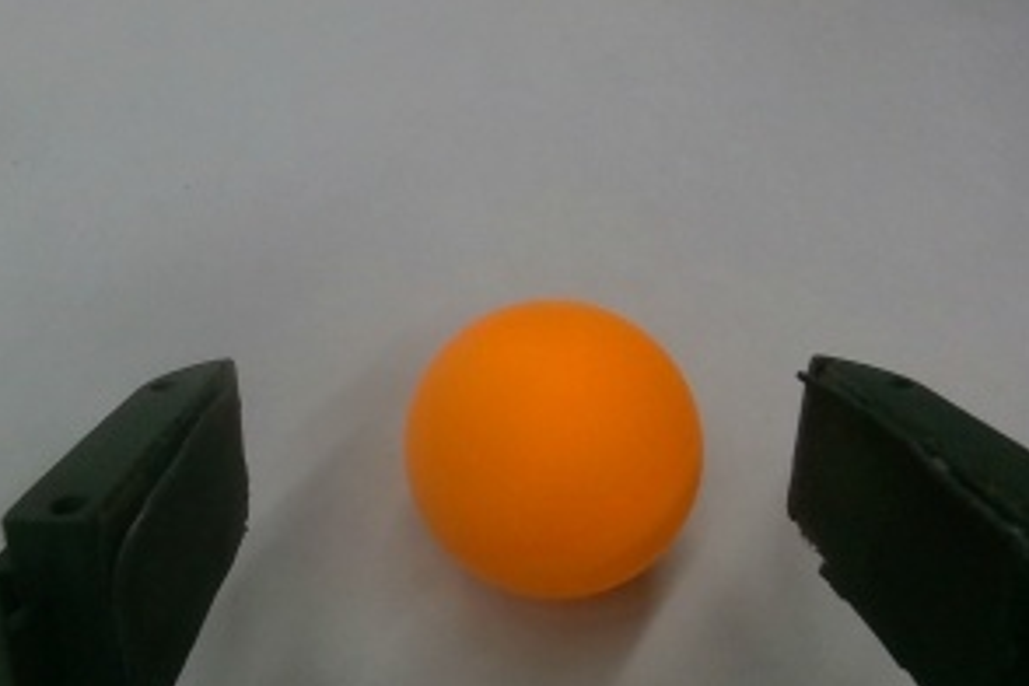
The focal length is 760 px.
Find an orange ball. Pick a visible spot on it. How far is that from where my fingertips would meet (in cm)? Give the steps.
Where the fingertips would meet: at (509, 407), depth ~ 11.4 cm
Orange ball: at (554, 428), depth ~ 8.8 cm
Forward = object depth - fingertip depth = 8.8 - 11.4 = -2.6 cm
Right of the fingertips ~ 0.3 cm
Down from the fingertips ~ 0.1 cm
Straight-line distance = sqrt(forward**2 + right**2 + down**2) = sqrt((-2.6)**2 + 0.3**2 + 0.1**2) = 2.6 cm
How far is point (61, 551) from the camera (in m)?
0.06
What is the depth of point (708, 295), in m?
0.15
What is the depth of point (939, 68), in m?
0.21
